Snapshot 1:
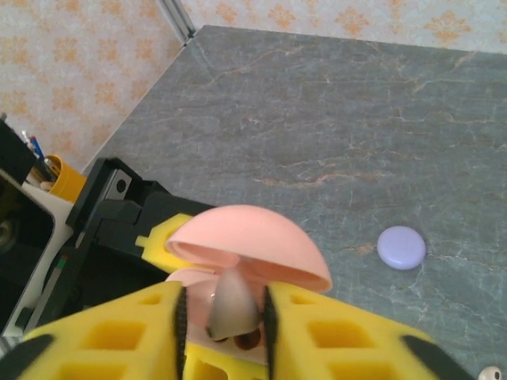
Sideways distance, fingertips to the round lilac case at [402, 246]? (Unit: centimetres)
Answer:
Best guess: 19cm right.
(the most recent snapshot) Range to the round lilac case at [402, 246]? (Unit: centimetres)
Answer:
Roughly 38cm.
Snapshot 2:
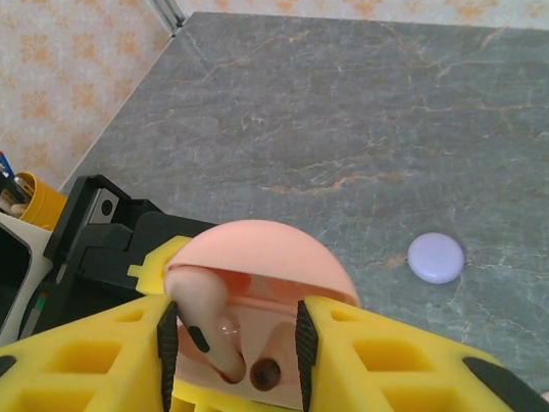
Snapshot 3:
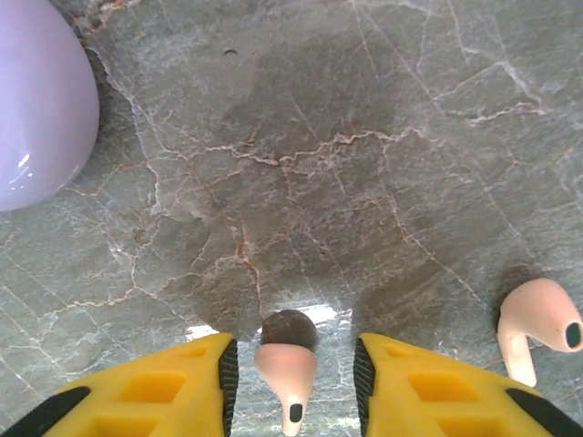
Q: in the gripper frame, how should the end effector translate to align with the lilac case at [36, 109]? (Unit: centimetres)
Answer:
Shift it 5cm left and 6cm up.
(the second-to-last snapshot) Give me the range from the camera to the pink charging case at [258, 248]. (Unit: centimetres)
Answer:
The depth is 10cm.
